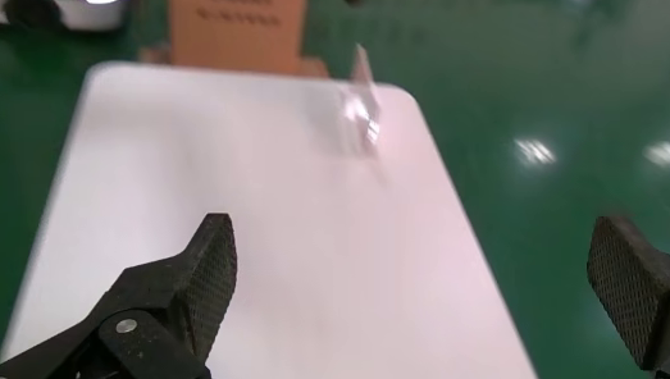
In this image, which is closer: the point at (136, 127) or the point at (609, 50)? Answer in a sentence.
Between the point at (136, 127) and the point at (609, 50), the one more in the foreground is the point at (136, 127).
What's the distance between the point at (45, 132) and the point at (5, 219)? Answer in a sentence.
In the real scene, the point at (45, 132) and the point at (5, 219) are separated by 37 centimeters, point to point.
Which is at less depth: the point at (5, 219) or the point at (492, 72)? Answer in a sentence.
Out of the point at (5, 219) and the point at (492, 72), closest to the camera is the point at (5, 219).
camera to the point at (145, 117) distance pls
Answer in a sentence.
The estimated depth of the point at (145, 117) from the camera is 92 centimeters.
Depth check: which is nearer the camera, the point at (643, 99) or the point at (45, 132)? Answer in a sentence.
Of the point at (643, 99) and the point at (45, 132), the lower depth value goes to the point at (45, 132).
